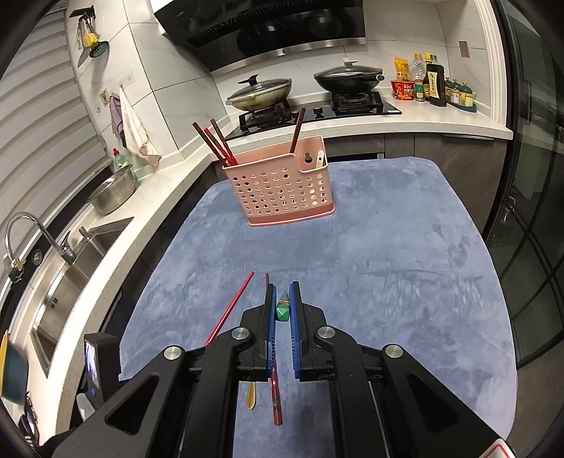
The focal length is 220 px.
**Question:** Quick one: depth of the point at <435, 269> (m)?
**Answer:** It's 0.275 m away.

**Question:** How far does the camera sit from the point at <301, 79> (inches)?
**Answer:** Depth: 39.5 in.

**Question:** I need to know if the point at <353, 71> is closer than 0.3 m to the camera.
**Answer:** No.

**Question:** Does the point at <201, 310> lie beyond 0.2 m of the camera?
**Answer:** Yes.

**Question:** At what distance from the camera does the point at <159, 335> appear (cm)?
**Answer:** Roughly 32.2 cm from the viewpoint.

